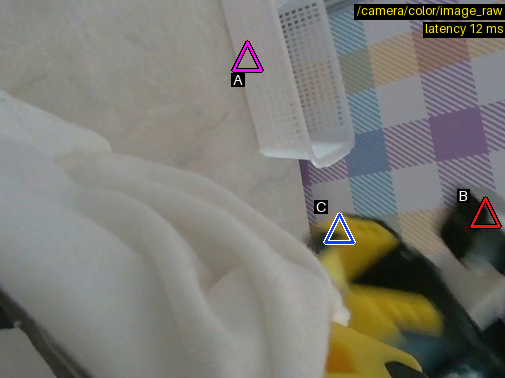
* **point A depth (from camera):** 58.4cm
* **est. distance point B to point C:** 8.8cm
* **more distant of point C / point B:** point C
